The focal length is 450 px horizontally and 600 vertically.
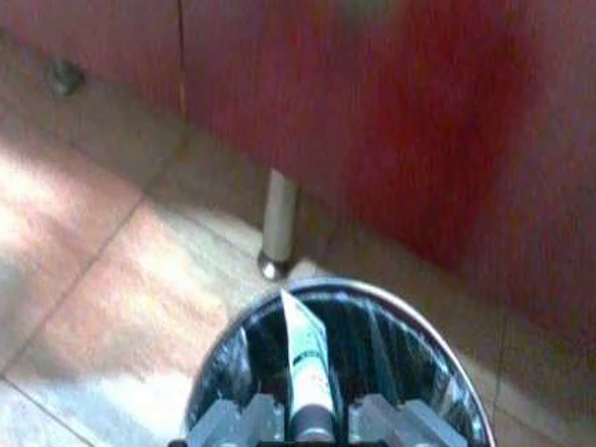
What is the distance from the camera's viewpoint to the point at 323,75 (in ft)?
1.516

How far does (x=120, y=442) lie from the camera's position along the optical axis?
20.77 inches

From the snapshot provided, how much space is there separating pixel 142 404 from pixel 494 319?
1.751ft

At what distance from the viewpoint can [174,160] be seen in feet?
2.581

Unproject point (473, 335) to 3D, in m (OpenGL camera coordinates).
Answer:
(0.270, -0.130, -0.695)

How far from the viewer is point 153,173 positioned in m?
0.763

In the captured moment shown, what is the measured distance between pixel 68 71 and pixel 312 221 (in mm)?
502

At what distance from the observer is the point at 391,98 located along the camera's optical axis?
1.454ft

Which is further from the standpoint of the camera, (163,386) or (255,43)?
(163,386)

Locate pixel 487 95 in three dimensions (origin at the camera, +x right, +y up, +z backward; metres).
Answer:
(0.167, 0.084, -0.403)

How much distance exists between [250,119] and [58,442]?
1.192 ft

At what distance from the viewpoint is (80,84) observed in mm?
850

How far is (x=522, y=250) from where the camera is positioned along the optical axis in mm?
458

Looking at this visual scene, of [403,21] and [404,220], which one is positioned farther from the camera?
[404,220]

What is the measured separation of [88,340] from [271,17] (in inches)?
15.44

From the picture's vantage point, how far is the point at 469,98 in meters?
0.411

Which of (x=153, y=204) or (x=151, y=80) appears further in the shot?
(x=153, y=204)
